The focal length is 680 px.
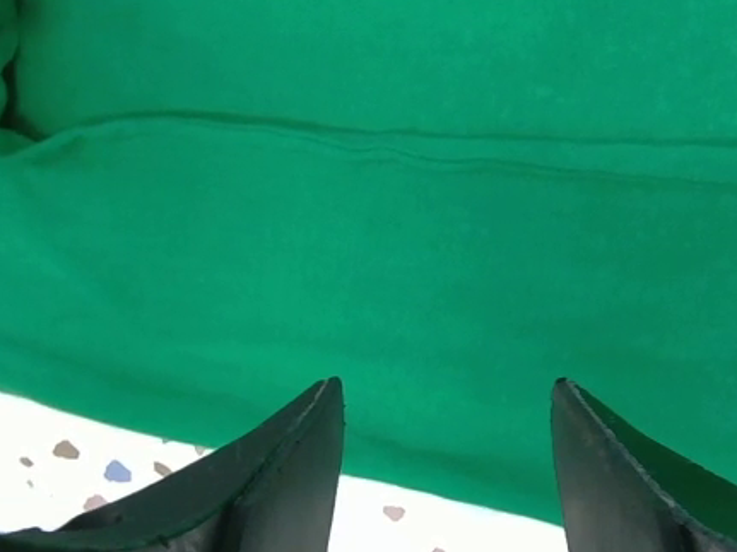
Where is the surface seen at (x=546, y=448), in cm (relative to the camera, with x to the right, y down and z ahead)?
(6.0, 5.8, 21.8)

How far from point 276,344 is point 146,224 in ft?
0.23

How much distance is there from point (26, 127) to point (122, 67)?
5.9 centimetres

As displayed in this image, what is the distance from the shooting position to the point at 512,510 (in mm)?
230

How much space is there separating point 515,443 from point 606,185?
0.299ft

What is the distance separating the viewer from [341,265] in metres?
0.24

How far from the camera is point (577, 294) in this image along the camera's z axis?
20.4 centimetres

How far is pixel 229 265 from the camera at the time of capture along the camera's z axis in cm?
26.4

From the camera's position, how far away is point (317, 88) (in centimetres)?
23.3

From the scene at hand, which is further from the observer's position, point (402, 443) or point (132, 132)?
point (132, 132)

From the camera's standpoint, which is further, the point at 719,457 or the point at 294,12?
the point at 294,12

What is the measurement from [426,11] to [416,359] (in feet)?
0.37

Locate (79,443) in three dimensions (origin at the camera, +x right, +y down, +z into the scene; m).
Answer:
(-0.136, 0.080, 0.331)

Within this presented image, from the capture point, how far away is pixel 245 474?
92 mm

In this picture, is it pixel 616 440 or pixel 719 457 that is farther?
pixel 719 457

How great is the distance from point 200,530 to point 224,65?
0.678 ft

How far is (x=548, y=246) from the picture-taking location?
0.21 metres

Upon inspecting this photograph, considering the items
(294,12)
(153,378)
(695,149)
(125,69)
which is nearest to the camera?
(695,149)

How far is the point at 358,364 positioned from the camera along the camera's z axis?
246 mm

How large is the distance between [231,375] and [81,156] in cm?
10.6

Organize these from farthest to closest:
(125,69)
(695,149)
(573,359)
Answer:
1. (125,69)
2. (573,359)
3. (695,149)

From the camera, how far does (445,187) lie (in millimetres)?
218

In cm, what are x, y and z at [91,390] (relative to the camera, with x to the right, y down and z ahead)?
(-12.3, 5.2, 31.4)
